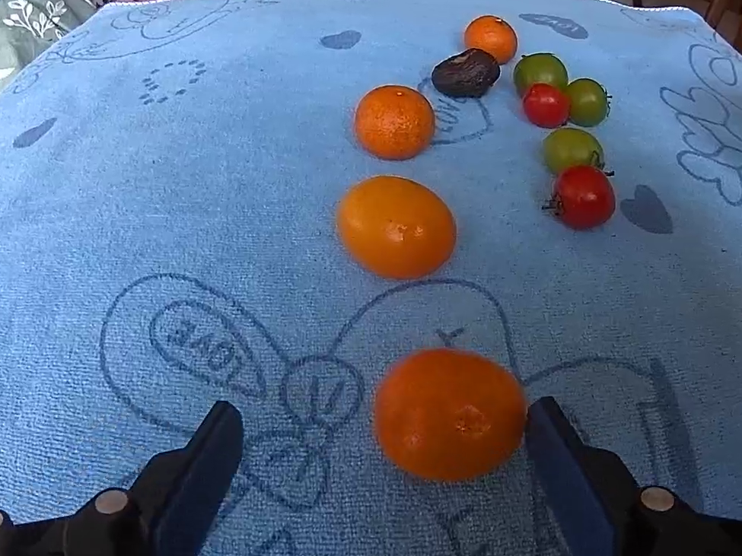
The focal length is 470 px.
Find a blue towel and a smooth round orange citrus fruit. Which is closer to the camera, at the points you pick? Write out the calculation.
Blue towel: at (120, 252), depth ≈ 18.2 cm
Smooth round orange citrus fruit: at (450, 410), depth ≈ 11.6 cm
Depths: 11.6 < 18.2
Closer to the camera: smooth round orange citrus fruit
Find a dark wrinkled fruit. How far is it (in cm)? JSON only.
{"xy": [466, 73], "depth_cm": 25.7}
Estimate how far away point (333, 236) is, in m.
0.194
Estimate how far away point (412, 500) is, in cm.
12.7
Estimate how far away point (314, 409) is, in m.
0.145
